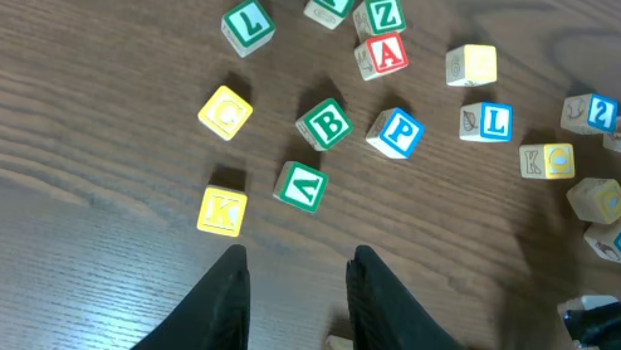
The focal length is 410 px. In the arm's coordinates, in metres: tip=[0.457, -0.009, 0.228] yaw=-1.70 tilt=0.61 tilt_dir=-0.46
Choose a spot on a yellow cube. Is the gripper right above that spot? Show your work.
Yellow cube: pixel (226, 110)
Going straight down, the gripper lands at: (230, 201)
Offset right in the image ≈ -0.005 m
Offset up in the image ≈ 0.066 m
Image right, in the arm's axes = (cos(yaw), sin(yaw)) = (cos(-1.70), sin(-1.70)) = (-0.129, -0.992)
Image up, in the arm's axes = (-sin(yaw), cos(yaw)) = (0.992, -0.129)
Move = offset right × image right + offset up × image up = -0.005 × (-0.129, -0.992) + 0.066 × (0.992, -0.129) = (0.066, -0.004) m
Target = tip + move = (0.457, -0.009) + (0.066, -0.004) = (0.523, -0.013) m
Length of the move = √(0.066² + (-0.004)²) = 0.066 m
Lined up (within 0.02 m)? 0.066 ≥ 0.02, so no
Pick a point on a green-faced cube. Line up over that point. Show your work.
Green-faced cube: pixel (247, 23)
Going straight down, the gripper lands at: (230, 201)
Offset right in the image ≈ 0.008 m
Offset up in the image ≈ 0.131 m
Image right, in the arm's axes = (cos(yaw), sin(yaw)) = (cos(-1.70), sin(-1.70)) = (-0.129, -0.992)
Image up, in the arm's axes = (-sin(yaw), cos(yaw)) = (0.992, -0.129)
Move = offset right × image right + offset up × image up = 0.008 × (-0.129, -0.992) + 0.131 × (0.992, -0.129) = (0.129, -0.025) m
Target = tip + move = (0.457, -0.009) + (0.129, -0.025) = (0.586, -0.034) m
Length of the move = √(0.129² + (-0.025)²) = 0.131 m
Lined up already (within 0.02 m)? 0.131 ≥ 0.02, so no
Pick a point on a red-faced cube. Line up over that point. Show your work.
Red-faced cube: pixel (381, 54)
Going straight down, the gripper lands at: (230, 201)
Offset right in the image ≈ 0.115 m
Offset up in the image ≈ 0.115 m
Image right, in the arm's axes = (cos(yaw), sin(yaw)) = (cos(-1.70), sin(-1.70)) = (-0.129, -0.992)
Image up, in the arm's axes = (-sin(yaw), cos(yaw)) = (0.992, -0.129)
Move = offset right × image right + offset up × image up = 0.115 × (-0.129, -0.992) + 0.115 × (0.992, -0.129) = (0.099, -0.129) m
Target = tip + move = (0.457, -0.009) + (0.099, -0.129) = (0.556, -0.138) m
Length of the move = √(0.099² + (-0.129)²) = 0.163 m
Lined up already (within 0.02 m)? 0.163 ≥ 0.02, so no
